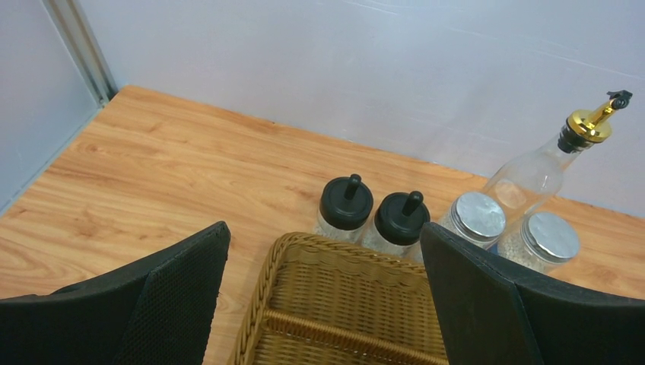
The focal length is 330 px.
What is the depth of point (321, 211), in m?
0.388
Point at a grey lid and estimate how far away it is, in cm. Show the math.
Location: (480, 217)
Opposite edges: (460, 197), (498, 235)
Size in pixels = sqrt((498 - 460)^2 + (235 - 197)^2) = 54 px
Physical size: about 5.5 cm
Distance = focal length * physical size / size in pixels = 330 * 5.5 / 54 = 33.6 cm
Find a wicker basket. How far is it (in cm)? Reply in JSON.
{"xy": [341, 308], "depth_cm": 41.3}
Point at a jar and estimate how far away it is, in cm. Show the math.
Location: (538, 243)
Opposite edges: (522, 221), (552, 267)
Size in pixels = sqrt((552 - 522)^2 + (267 - 221)^2) = 55 px
Physical size: about 5.6 cm
Distance = focal length * physical size / size in pixels = 330 * 5.6 / 55 = 33.6 cm
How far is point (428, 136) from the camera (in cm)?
54.9
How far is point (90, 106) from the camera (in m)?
0.578
